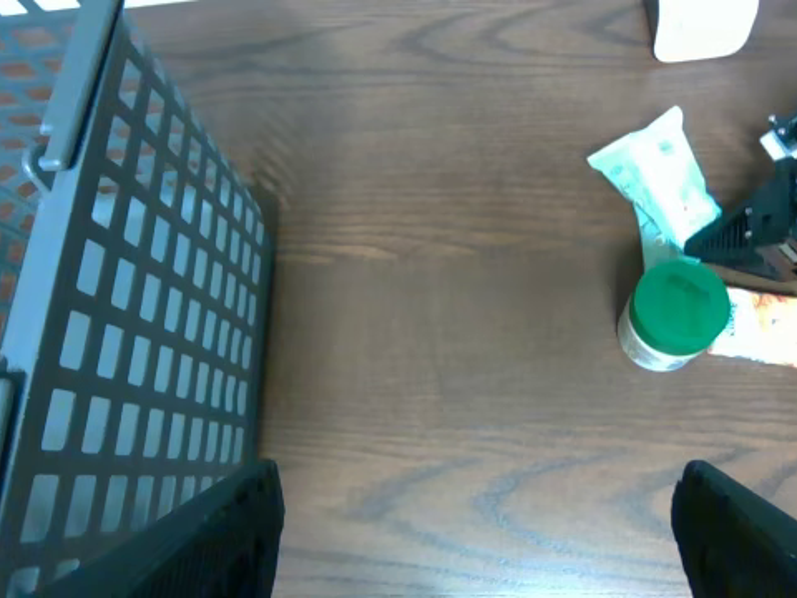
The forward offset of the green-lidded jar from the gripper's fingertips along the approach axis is 25.8 centimeters.
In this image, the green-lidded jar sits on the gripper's right.
